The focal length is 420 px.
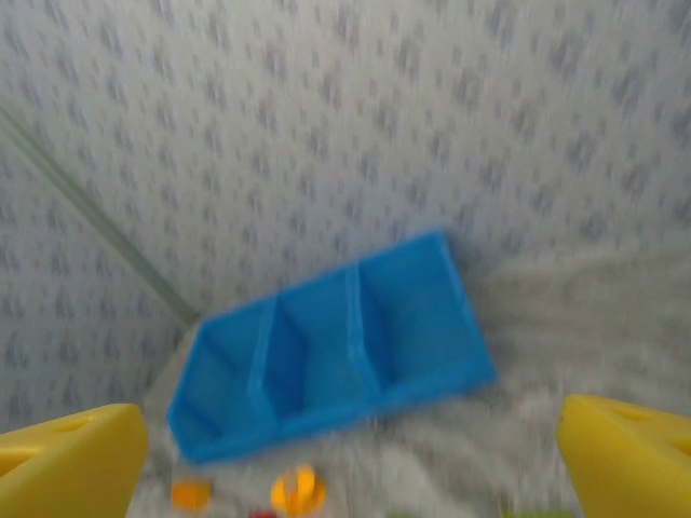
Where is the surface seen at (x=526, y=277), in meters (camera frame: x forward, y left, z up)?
(0.658, -0.281, -0.029)

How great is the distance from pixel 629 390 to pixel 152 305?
0.930 metres

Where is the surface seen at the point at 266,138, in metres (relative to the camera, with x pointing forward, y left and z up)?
(0.674, 0.129, 0.193)

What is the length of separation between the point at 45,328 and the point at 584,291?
0.920 meters

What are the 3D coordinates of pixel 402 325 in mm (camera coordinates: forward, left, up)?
(680, -89, -106)

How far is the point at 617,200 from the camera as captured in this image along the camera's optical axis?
0.589 m

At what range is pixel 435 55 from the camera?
0.529m

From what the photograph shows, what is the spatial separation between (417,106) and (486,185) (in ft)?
0.516

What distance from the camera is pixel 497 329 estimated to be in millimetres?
605

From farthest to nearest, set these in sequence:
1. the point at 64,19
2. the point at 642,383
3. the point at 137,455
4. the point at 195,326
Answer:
the point at 195,326 > the point at 64,19 > the point at 642,383 > the point at 137,455

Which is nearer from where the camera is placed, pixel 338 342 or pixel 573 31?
pixel 573 31

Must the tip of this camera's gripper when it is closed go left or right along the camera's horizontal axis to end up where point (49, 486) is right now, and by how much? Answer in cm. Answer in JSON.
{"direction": "left", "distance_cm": 4.8}

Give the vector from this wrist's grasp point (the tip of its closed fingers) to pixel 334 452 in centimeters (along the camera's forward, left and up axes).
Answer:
(47.6, 1.8, -22.7)

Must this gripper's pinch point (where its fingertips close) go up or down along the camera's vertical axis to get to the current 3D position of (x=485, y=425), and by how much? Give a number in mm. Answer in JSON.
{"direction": "down", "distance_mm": 165}

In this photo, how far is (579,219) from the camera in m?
0.623

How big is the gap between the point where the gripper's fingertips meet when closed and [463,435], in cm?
47.3

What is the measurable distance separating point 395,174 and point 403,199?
1.81 inches

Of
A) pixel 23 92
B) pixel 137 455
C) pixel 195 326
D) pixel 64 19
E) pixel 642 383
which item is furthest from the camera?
pixel 195 326

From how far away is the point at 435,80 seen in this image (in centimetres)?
54.8

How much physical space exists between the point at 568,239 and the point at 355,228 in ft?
1.123

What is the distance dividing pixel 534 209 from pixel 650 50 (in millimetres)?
237

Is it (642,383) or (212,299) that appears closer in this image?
(642,383)

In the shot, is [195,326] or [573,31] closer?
[573,31]

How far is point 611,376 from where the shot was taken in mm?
483

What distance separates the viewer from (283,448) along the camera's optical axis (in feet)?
2.012

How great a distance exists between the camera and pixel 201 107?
2.184 feet

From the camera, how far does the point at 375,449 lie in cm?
54.7
